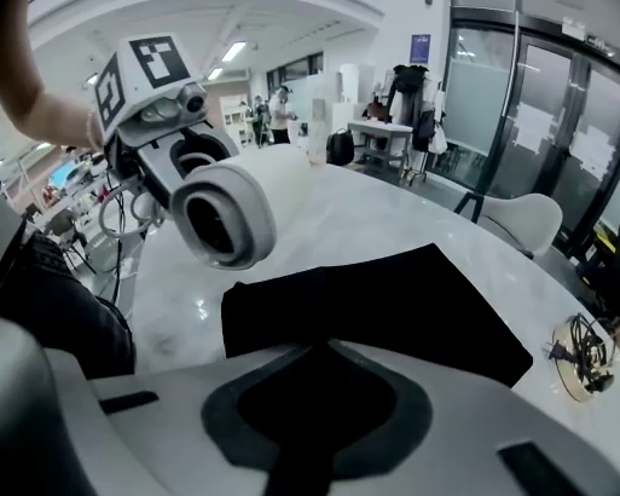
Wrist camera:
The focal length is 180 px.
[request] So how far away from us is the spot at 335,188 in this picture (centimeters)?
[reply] 49.1 cm
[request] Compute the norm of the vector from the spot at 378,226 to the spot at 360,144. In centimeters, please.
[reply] 249.8 cm
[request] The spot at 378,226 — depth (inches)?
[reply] 13.7 in
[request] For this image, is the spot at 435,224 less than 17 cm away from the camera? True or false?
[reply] false
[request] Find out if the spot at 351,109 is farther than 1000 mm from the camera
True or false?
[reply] true
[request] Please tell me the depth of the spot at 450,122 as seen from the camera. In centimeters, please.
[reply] 191.8 cm
